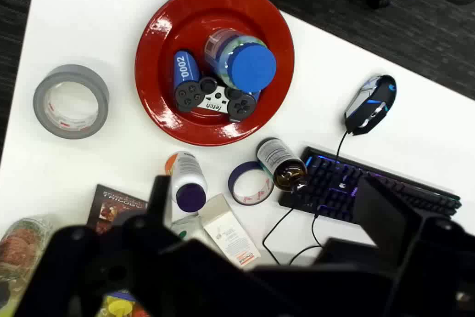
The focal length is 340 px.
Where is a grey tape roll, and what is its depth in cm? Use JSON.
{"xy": [69, 73], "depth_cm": 47.0}
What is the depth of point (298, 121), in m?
0.628
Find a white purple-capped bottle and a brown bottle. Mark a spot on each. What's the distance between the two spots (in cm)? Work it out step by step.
White purple-capped bottle: pixel (187, 174), depth ≈ 53.3 cm
Brown bottle: pixel (278, 158), depth ≈ 57.1 cm
Gap across the image ≈ 15.4 cm
Depth gap = 57.1 − 53.3 = 3.8 cm
Distance = √(gap across the image² + depth gap²) = √(15.4² + 3.8²) = 15.9 cm
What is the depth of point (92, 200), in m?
0.575
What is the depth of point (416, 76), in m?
0.639
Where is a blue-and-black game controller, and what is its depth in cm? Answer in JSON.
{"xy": [217, 100], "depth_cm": 52.4}
